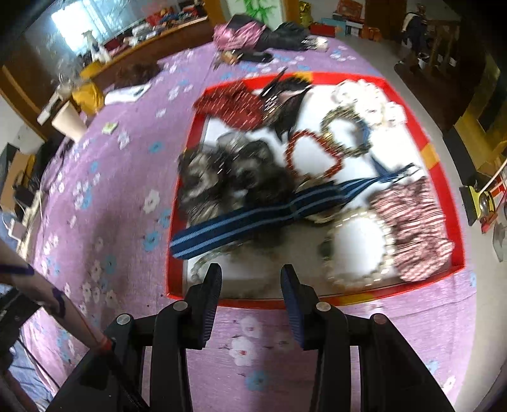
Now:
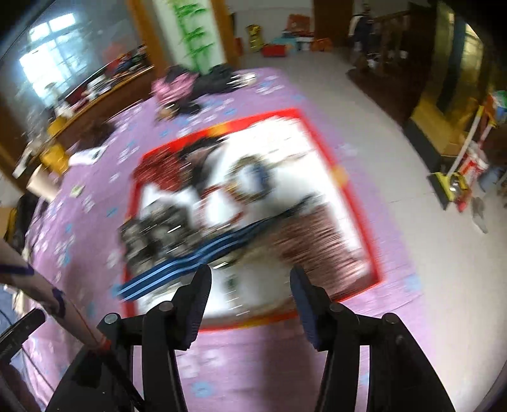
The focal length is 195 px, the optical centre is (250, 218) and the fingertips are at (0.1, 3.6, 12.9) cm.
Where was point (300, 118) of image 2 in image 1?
[388, 89]
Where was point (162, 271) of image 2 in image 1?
[237, 220]
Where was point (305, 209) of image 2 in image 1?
[408, 177]
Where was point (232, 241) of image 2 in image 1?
[333, 194]
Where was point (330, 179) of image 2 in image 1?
[420, 156]
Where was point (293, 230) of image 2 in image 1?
[398, 196]
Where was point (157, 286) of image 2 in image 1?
[227, 241]
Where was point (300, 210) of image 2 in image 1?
[403, 177]
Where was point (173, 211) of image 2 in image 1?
[261, 145]
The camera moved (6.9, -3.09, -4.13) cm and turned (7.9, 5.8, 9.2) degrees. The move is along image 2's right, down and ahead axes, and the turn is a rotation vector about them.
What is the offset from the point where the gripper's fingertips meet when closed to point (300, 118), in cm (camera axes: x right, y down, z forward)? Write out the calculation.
Match in image 1: (388, 89)
Lens distortion: too large to triangulate
Estimated depth ≈ 26.3 cm
Right of the camera ≈ 7.7 cm
Down from the camera ≈ -15.3 cm
Offset = (right, down, depth) − fingertips = (7.7, -15.3, 26.3) − (0.1, 3.6, 12.9) = (7.6, -18.9, 13.4) cm
Between the fingers? no
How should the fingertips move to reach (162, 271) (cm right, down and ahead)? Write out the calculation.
Match in image 1: (237, 220)
Lens distortion: too large to triangulate
Estimated depth ≈ 17.2 cm
Right of the camera ≈ -8.6 cm
Down from the camera ≈ 5.1 cm
Offset = (right, down, depth) − fingertips = (-8.6, 5.1, 17.2) − (0.1, 3.6, 12.9) = (-8.7, 1.5, 4.3) cm
Between the fingers? no
